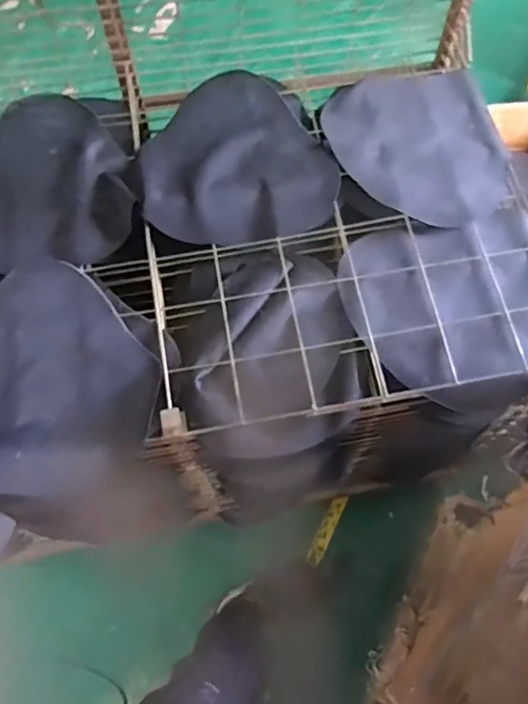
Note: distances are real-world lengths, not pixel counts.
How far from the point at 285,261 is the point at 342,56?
1.633ft

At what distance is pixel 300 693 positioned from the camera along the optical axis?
4.183 ft

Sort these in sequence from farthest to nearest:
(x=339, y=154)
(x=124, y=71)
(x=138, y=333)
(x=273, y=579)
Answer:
(x=273, y=579), (x=124, y=71), (x=339, y=154), (x=138, y=333)

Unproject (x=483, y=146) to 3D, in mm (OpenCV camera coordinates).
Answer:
(371, -346, 930)

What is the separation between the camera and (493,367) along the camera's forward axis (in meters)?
0.789

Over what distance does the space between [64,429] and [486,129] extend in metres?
0.836

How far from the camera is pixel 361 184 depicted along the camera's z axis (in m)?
0.902

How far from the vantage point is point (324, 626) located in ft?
4.361

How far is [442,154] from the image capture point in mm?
921

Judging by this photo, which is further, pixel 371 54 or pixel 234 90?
pixel 371 54

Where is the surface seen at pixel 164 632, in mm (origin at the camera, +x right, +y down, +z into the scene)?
(-242, 683, 1304)

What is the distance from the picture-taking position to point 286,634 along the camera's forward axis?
1334mm

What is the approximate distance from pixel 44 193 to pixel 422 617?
1275 millimetres

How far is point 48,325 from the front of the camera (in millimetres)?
798

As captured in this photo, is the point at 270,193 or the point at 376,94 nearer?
the point at 270,193

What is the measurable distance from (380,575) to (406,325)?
0.821 m

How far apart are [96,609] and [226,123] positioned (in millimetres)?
1108

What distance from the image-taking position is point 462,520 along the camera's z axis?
4.696 feet

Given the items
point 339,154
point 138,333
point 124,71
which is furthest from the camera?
point 124,71

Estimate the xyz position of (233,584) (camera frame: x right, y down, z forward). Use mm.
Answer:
(-78, 584, 1348)

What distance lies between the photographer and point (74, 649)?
1.259 m

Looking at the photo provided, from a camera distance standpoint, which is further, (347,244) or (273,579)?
(273,579)

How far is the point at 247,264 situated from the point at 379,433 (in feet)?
1.169
